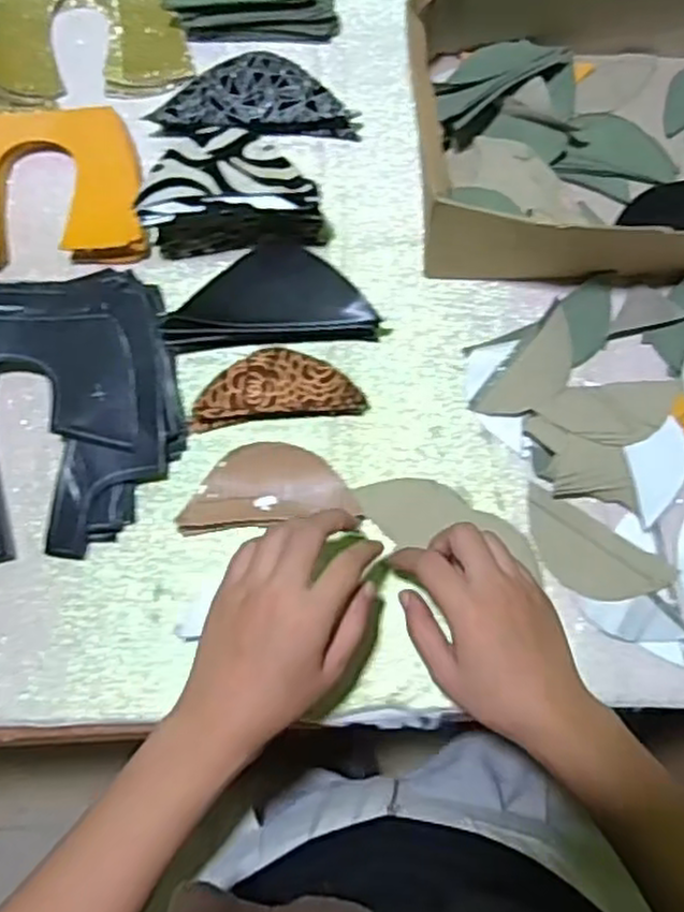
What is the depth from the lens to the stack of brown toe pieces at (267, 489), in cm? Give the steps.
Edge pixels: (175, 520), (355, 500)
Physical span across the view ≈ 12.4 cm
Apparent span = √((355 − 175)² + (520 − 500)²) = 181 px
Focal length ≈ 750 px
Distance = focal length × physical span / apparent span = 750 × 12.4 / 181 = 51.4 cm
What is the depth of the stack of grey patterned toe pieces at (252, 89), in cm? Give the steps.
Edge pixels: (147, 119), (356, 120)
Physical span across the view ≈ 16.8 cm
Apparent span = √((356 − 147)² + (120 − 119)²) = 209 px
Distance = focal length × physical span / apparent span = 750 × 16.8 / 209 = 60.3 cm
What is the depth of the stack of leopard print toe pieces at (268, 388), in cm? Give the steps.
Edge pixels: (188, 418), (367, 399)
Physical span across the view ≈ 12.7 cm
Apparent span = √((367 − 188)² + (418 − 399)²) = 180 px
Distance = focal length × physical span / apparent span = 750 × 12.7 / 180 = 52.9 cm
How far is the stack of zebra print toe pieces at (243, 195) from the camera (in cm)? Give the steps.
Edge pixels: (137, 207), (318, 187)
Physical span across the view ≈ 13.3 cm
Apparent span = √((318 − 137)² + (207 − 187)²) = 182 px
Distance = focal length × physical span / apparent span = 750 × 13.3 / 182 = 54.8 cm
